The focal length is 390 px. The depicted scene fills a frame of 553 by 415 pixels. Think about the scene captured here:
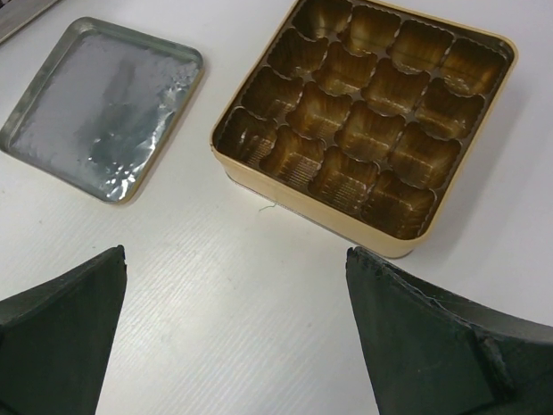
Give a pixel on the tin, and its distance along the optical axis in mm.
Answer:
(309, 212), 319 mm

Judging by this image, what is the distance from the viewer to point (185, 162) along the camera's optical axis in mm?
369

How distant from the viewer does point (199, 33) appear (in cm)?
41.6

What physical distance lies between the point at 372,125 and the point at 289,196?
0.091 m

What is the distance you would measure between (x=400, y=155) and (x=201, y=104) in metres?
0.197

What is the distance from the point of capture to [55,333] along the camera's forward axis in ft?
0.281

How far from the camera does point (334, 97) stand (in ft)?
1.037

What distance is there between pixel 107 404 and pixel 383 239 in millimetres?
261

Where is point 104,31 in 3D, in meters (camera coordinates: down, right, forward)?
(-0.206, -0.201, 0.432)

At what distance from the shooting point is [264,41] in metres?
0.402

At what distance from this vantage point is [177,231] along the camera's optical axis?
0.349 m

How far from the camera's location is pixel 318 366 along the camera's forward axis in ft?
0.991

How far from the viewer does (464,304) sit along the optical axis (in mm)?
93

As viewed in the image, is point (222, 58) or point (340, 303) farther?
point (222, 58)

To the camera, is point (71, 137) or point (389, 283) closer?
point (389, 283)

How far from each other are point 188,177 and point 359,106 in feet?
0.544

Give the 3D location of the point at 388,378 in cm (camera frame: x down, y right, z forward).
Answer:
(4.8, 3.1, 11.1)

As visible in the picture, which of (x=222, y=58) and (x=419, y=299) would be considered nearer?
(x=419, y=299)
